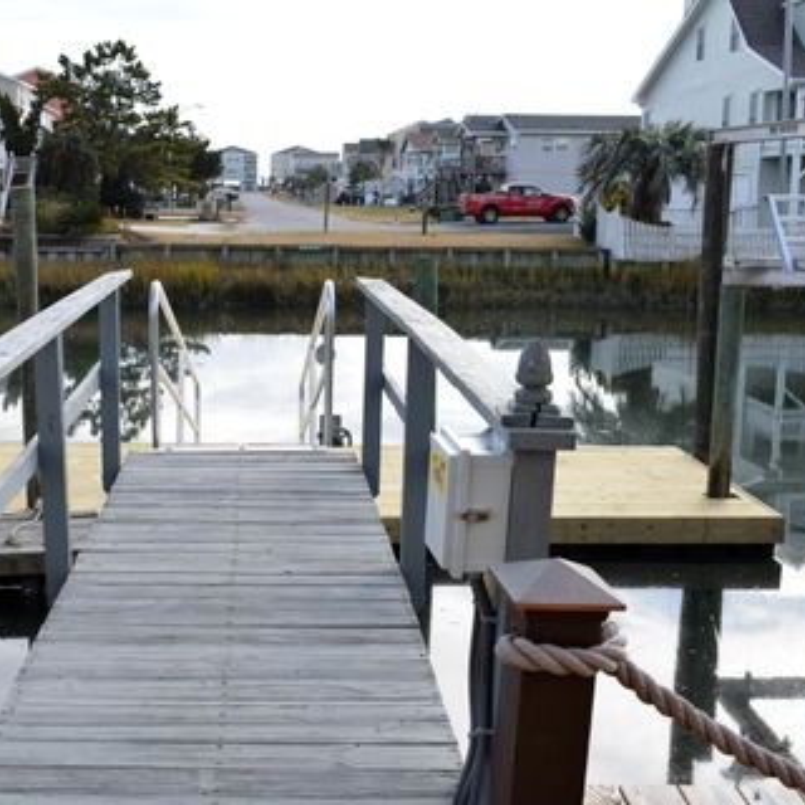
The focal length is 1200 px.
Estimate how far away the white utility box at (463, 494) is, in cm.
282.2
